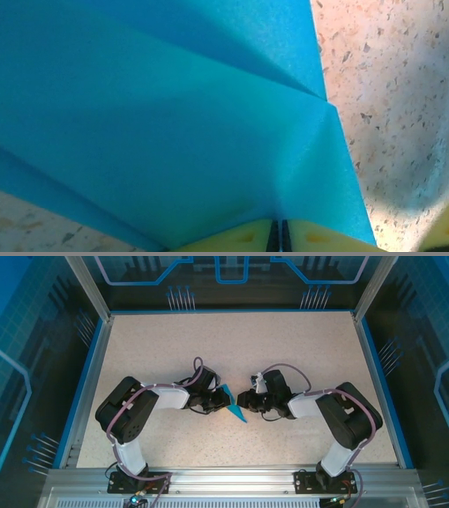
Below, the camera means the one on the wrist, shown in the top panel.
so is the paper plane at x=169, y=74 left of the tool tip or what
yep
